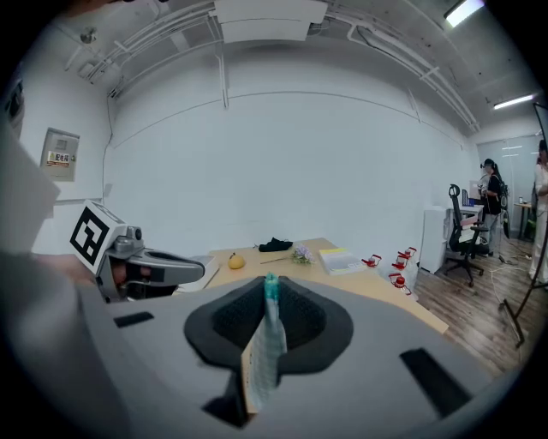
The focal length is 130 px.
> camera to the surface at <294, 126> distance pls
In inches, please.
38.9
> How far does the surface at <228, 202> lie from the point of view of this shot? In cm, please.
102.6
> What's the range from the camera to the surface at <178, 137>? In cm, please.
95.2
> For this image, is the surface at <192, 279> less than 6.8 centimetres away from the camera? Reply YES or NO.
NO
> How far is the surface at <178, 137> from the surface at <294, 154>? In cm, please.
109.6
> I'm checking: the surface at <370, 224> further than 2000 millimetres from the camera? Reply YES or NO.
NO
